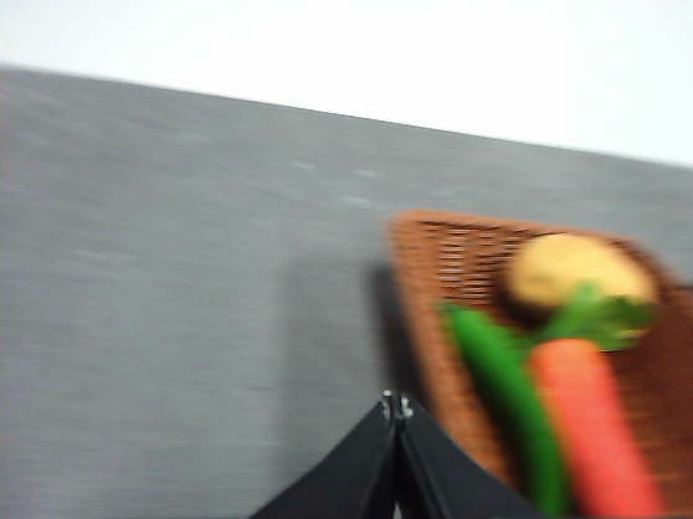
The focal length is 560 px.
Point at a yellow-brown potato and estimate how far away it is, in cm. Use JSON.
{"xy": [552, 263], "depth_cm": 34.9}
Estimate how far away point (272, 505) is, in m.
0.083
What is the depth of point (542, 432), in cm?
26.6
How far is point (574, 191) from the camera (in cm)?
69.7
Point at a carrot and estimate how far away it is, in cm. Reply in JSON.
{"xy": [612, 481], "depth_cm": 25.3}
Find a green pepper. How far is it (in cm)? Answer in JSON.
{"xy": [493, 353], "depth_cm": 30.0}
